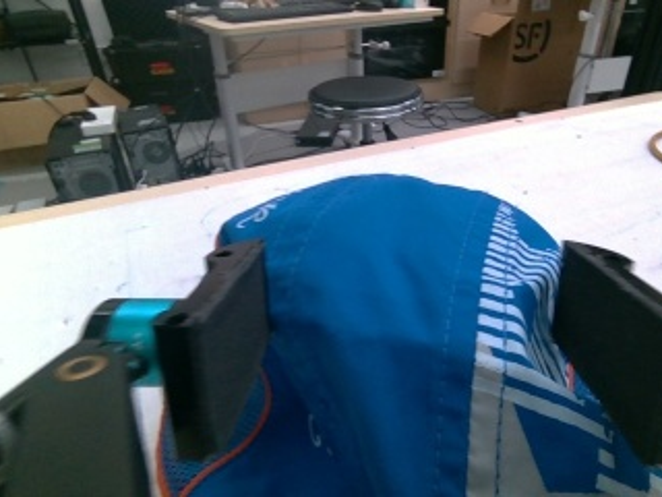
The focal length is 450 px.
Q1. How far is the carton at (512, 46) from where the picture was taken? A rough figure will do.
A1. 2257 mm

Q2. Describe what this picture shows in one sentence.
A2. A gripper's two dark jaws are on either side of a piece of fabric with printed markings, above a white tabletop, with a stool, a desk, computer equipment and cardboard boxes in the background.

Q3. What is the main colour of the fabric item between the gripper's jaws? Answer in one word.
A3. Blue

